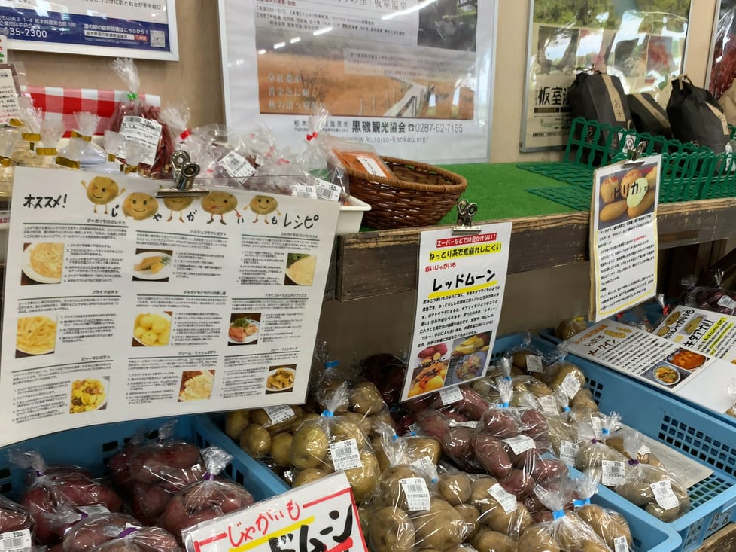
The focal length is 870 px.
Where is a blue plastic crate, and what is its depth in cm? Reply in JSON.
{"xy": [700, 441], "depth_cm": 164.1}
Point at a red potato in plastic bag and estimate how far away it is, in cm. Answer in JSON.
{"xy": [205, 496], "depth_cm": 117.4}
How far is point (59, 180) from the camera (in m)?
0.93
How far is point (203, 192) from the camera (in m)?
1.01
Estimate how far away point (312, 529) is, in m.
1.02
